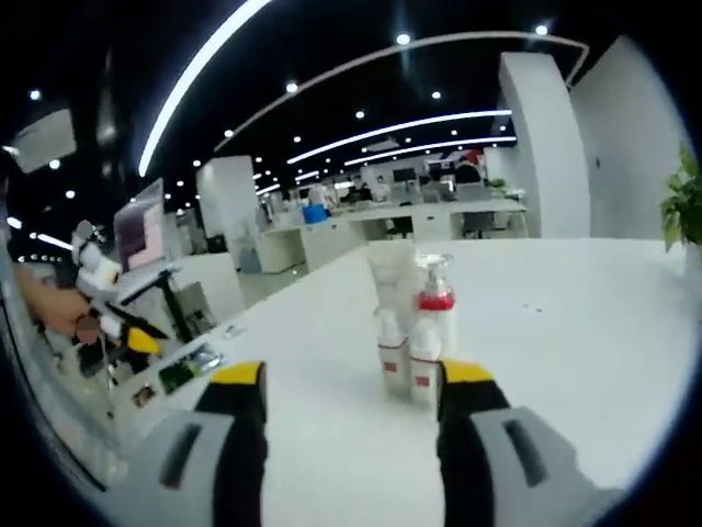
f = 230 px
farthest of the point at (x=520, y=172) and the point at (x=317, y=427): The point at (x=520, y=172).
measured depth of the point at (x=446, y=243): 3.0 ft.
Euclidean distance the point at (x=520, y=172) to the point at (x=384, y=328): 21.3 ft.
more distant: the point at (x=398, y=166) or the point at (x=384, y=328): The point at (x=398, y=166).
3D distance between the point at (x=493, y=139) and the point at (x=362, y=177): 12.0 ft.
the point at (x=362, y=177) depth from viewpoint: 16.9 ft.
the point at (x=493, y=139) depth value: 14.8 ft.
